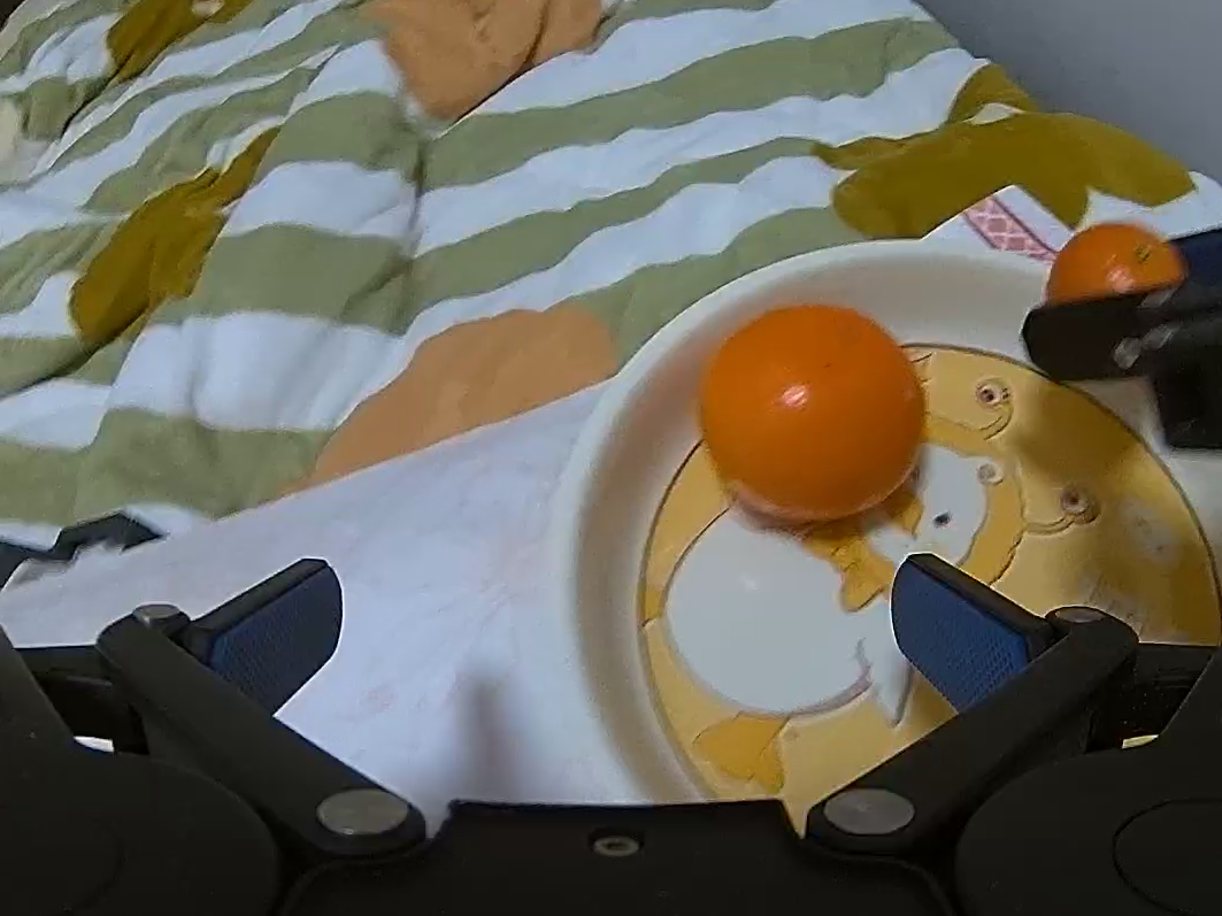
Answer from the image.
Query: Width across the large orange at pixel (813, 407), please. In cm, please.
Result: 5.6 centimetres
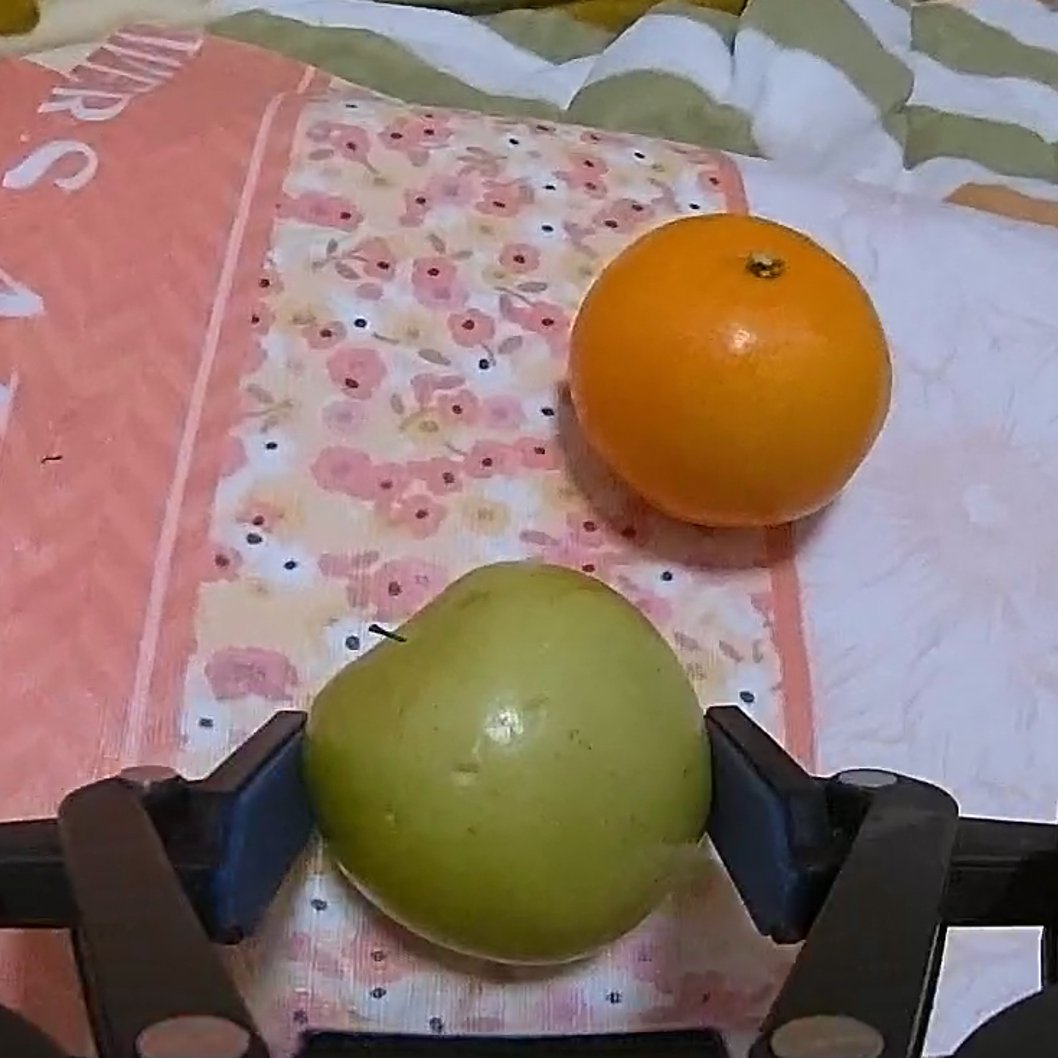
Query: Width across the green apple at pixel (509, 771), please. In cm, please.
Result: 5.0 centimetres
